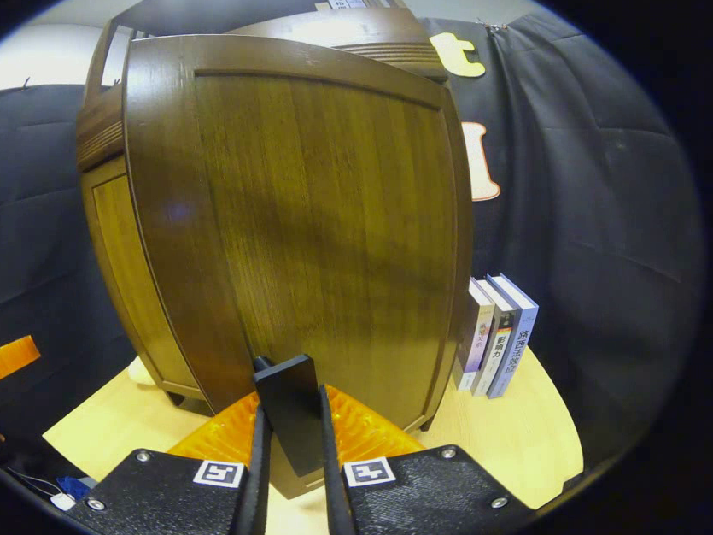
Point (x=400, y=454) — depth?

From where the picture was taken, point (x=400, y=454) is about 0.069 metres away.

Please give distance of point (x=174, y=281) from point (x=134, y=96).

In the real scene, point (x=174, y=281) and point (x=134, y=96) are separated by 0.079 metres, point to point.

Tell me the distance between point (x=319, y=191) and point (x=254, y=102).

The direct distance between point (x=319, y=191) and point (x=254, y=102) works out to 0.051 metres.

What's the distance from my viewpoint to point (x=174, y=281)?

The scene depth at point (x=174, y=281) is 0.075 metres.

